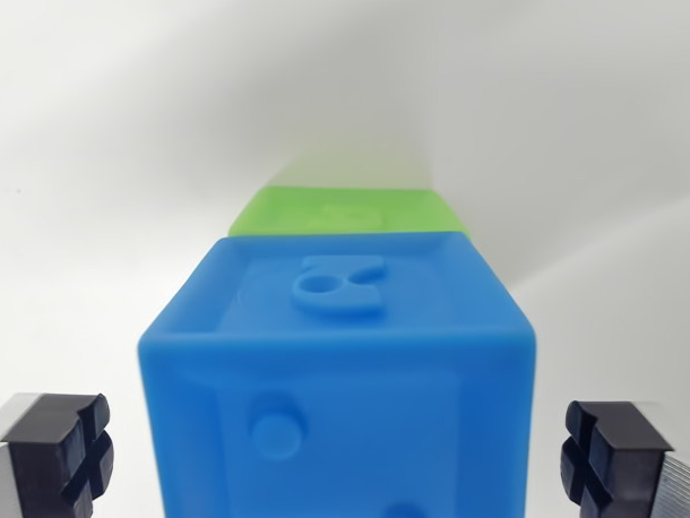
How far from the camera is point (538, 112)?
6.66 inches

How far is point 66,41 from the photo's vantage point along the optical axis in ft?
0.544

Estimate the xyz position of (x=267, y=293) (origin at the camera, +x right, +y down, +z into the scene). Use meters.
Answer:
(-0.013, 0.006, 0.096)

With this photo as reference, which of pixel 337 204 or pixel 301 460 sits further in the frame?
pixel 337 204

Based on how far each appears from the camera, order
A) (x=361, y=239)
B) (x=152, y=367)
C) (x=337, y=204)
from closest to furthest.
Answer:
1. (x=152, y=367)
2. (x=361, y=239)
3. (x=337, y=204)

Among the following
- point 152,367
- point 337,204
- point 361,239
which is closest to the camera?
point 152,367

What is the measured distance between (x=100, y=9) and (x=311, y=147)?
0.229 feet

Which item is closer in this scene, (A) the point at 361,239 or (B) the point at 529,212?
(A) the point at 361,239

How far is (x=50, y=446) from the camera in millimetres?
91

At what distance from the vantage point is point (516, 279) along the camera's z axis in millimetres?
185

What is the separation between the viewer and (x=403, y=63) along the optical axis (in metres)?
0.166

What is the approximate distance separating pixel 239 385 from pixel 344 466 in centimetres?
2.1

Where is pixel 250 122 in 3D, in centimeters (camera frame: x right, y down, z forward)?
(-2.8, -4.1, 17.2)

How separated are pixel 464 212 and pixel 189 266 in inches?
3.51

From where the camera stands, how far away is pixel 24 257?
18.5cm

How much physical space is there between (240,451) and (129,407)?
0.134m

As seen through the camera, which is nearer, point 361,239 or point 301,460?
point 301,460

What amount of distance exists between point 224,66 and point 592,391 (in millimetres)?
159

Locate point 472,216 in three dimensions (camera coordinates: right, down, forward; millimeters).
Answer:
(40, -13, 179)

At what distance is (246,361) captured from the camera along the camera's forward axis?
8.0cm

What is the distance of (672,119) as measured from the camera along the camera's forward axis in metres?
0.169

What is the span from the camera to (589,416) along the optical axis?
0.102 meters

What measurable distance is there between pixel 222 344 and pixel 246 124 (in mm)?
107
